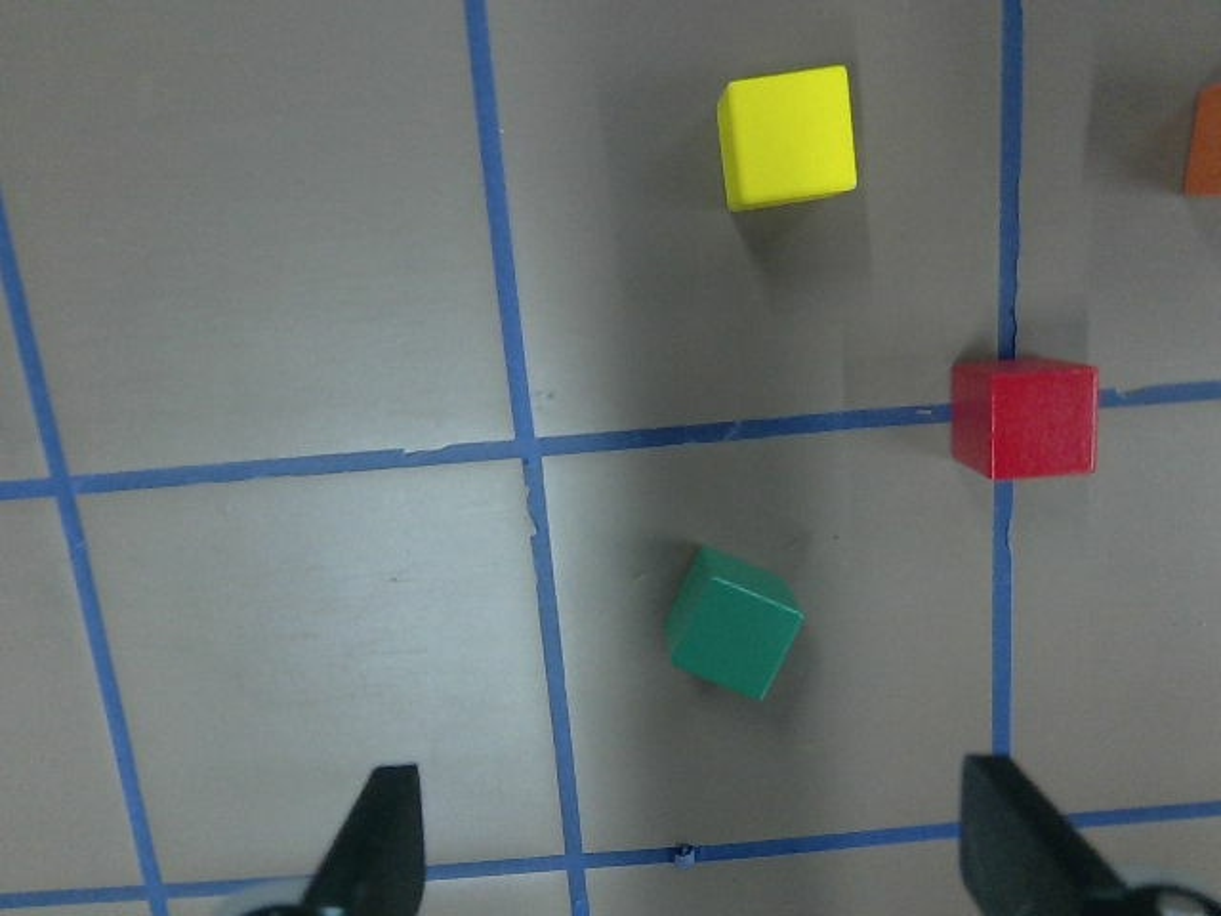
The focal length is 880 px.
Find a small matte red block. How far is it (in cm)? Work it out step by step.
Location: (1023, 411)
Edge pixels: (1025, 359), (1025, 478)
Span in the image = 478 - 359 = 119 px
Real span ~ 5.5 cm
Distance = focal length * real span / span in the image = 880 * 5.5 / 119 = 40.7 cm
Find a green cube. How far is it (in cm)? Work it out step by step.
Location: (735, 621)
Edge pixels: (709, 681), (758, 569)
Span in the image = sqrt((758 - 709)**2 + (681 - 569)**2) = 122 px
Real span ~ 6.1 cm
Distance = focal length * real span / span in the image = 880 * 6.1 / 122 = 44.0 cm
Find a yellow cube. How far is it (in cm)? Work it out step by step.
Location: (786, 123)
Edge pixels: (778, 76), (796, 200)
Span in the image = sqrt((796 - 778)**2 + (200 - 76)**2) = 125 px
Real span ~ 5.0 cm
Distance = focal length * real span / span in the image = 880 * 5.0 / 125 = 35.2 cm
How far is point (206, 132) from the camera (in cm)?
41.4
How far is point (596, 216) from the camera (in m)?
0.423
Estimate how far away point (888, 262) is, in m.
0.430
